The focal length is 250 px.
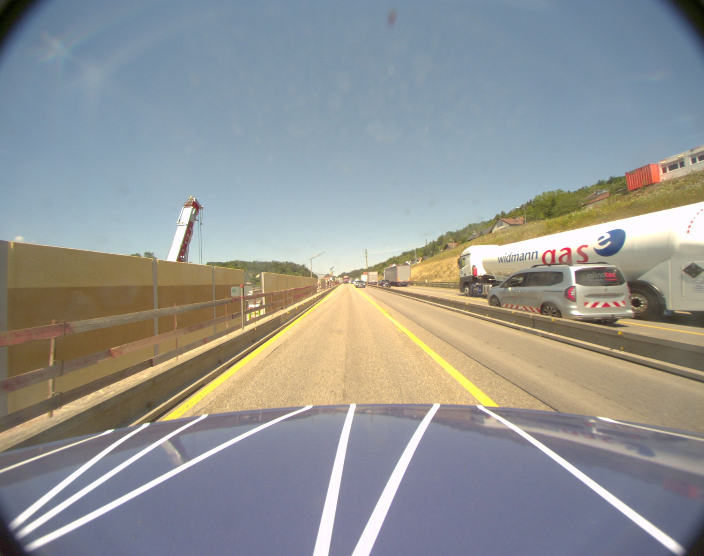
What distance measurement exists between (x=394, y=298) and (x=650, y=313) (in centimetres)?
1430

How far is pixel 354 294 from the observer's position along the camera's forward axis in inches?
1014

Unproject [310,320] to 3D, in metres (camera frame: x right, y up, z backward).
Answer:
(-1.82, -1.69, -10.57)

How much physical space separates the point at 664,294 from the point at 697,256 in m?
1.21

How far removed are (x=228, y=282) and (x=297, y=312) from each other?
32.8 feet

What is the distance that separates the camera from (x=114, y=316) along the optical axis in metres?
9.32

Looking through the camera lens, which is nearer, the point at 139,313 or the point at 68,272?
the point at 68,272

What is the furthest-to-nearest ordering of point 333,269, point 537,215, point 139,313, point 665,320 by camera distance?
point 537,215 > point 333,269 > point 139,313 > point 665,320

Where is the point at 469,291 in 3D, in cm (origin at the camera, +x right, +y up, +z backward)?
(856, -79, -1819)

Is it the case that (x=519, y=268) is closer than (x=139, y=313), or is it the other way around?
(x=139, y=313)

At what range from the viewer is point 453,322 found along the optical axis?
8788 millimetres

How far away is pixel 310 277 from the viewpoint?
5890 centimetres

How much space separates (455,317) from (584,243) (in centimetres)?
556

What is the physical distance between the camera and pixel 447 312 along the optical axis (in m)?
11.4

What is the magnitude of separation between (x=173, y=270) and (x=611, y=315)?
16.8 metres

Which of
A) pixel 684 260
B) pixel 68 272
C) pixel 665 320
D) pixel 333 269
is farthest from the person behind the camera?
pixel 333 269

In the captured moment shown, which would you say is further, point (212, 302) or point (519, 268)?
point (212, 302)

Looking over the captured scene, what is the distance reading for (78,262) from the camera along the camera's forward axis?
8203 mm

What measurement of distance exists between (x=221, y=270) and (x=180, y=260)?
655 cm

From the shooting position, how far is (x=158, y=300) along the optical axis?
1150 cm

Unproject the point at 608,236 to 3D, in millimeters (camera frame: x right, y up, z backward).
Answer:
(8916, 1535, -8651)

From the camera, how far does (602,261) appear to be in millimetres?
8717

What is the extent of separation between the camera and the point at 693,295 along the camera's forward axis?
21.2 ft
